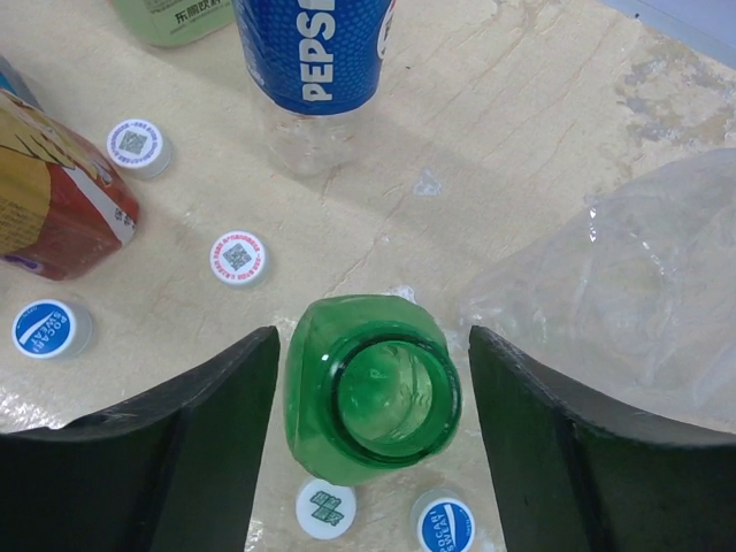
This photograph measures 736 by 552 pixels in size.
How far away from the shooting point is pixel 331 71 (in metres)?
0.167

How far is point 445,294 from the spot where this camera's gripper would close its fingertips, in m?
0.113

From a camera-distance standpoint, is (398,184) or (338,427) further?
(398,184)

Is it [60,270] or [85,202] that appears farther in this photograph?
[60,270]

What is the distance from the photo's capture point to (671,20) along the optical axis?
1.035 feet

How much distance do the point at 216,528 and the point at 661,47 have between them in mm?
376

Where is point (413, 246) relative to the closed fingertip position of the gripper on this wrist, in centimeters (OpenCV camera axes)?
(2.2, -3.9, 10.8)

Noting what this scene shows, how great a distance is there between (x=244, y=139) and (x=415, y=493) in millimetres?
216

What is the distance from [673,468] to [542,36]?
317 mm

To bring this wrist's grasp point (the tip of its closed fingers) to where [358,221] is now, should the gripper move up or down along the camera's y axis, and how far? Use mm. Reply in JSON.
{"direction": "up", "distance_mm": 53}

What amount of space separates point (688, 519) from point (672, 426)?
2.2cm

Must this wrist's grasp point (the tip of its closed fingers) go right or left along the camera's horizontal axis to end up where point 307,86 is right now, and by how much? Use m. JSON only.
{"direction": "left", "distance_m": 0.026}

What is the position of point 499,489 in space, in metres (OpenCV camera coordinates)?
(0.031, 0.052, 0.114)

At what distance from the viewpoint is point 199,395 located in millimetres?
89

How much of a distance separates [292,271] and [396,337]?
0.145 metres

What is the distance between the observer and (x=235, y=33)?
270mm

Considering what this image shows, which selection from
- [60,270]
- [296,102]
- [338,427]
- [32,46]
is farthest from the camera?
[32,46]

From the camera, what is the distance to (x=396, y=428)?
0.389ft

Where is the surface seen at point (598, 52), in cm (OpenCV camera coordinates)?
(14.8, -15.4, 29.8)

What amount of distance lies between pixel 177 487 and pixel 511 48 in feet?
1.013

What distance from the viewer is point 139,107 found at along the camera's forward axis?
0.835 ft

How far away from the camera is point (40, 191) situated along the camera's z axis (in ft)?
0.536

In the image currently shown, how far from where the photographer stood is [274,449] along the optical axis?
230 mm

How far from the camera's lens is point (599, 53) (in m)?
0.298

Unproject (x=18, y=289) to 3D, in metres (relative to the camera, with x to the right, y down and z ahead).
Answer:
(-0.183, 0.003, 0.229)

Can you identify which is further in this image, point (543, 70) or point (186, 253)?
point (543, 70)

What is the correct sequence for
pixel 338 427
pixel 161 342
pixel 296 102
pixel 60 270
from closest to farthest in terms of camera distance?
pixel 338 427, pixel 296 102, pixel 60 270, pixel 161 342
